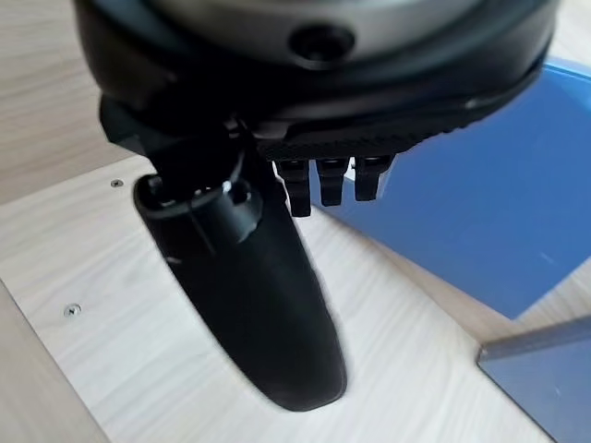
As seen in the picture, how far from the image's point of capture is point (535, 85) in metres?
0.21

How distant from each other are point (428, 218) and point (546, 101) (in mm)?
138

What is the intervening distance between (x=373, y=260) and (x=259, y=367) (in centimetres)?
32.7

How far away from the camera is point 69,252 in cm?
26.4

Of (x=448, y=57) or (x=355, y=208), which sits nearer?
(x=448, y=57)

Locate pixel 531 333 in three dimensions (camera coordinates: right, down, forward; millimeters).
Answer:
(280, 122, 330)

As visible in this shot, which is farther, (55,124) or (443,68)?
(55,124)

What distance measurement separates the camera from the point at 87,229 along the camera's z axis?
0.917 feet

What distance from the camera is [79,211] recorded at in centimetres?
28.6

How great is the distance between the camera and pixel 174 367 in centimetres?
24.4

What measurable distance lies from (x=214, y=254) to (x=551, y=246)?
0.31 metres

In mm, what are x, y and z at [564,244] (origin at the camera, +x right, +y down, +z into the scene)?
(237, 13, 244)

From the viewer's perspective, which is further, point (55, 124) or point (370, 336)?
point (370, 336)

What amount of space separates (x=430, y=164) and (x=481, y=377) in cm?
27.5

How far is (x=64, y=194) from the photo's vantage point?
291 mm

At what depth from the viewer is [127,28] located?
0.04 metres

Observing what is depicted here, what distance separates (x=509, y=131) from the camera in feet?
0.76
